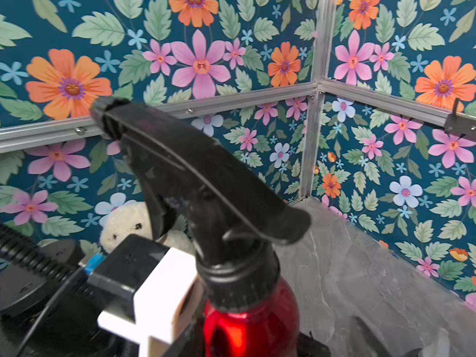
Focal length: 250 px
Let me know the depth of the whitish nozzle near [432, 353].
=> That's 35.9 cm.
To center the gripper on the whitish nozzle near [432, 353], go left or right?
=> Right.
